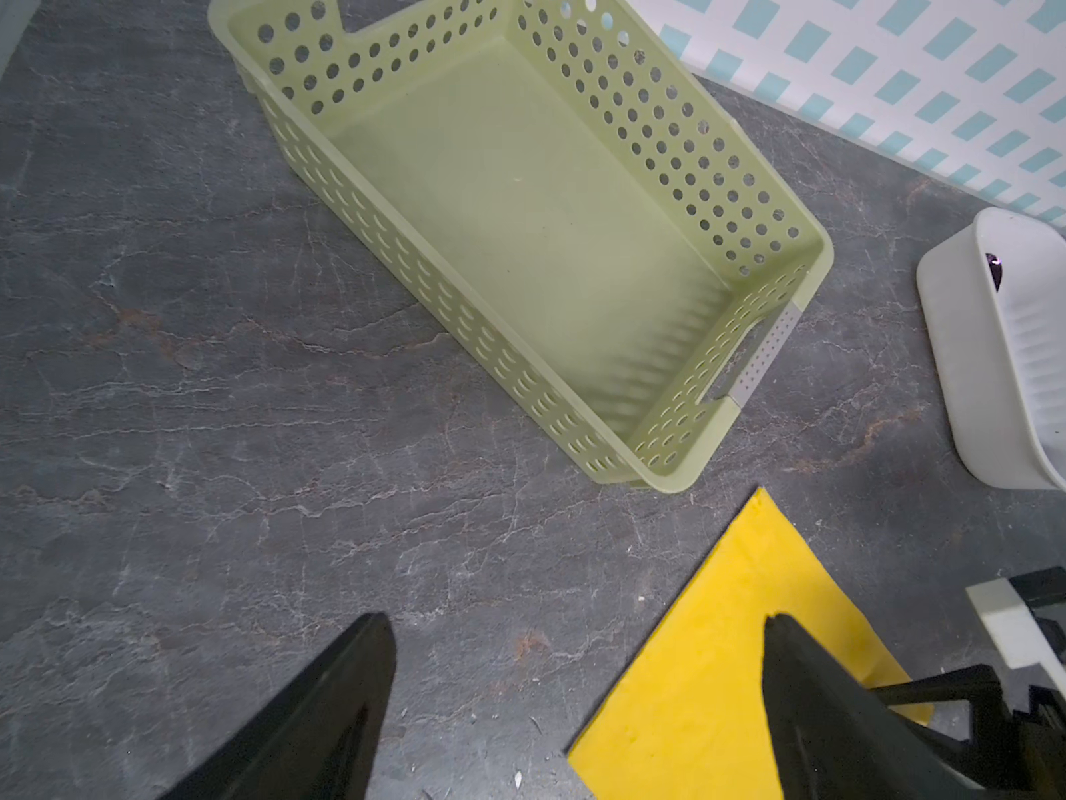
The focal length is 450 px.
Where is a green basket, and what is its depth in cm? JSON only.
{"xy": [510, 140], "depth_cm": 32.4}
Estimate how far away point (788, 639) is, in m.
0.084
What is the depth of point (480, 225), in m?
0.299
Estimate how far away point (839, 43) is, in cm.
42.9
